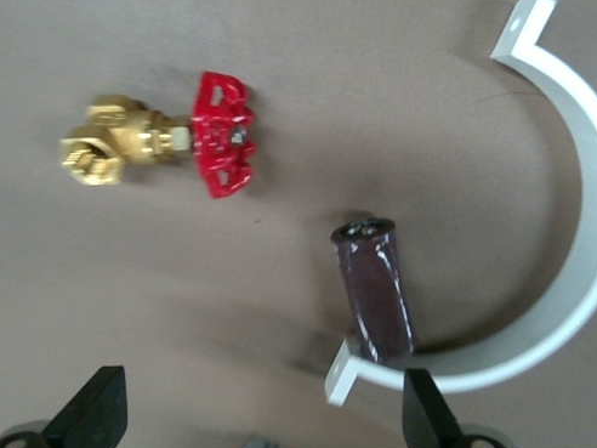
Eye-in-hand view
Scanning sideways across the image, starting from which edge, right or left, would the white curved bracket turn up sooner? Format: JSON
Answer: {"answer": "right"}
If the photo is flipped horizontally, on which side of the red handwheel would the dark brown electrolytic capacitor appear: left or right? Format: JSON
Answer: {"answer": "left"}
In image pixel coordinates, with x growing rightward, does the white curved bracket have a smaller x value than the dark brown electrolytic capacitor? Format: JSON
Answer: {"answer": "no"}
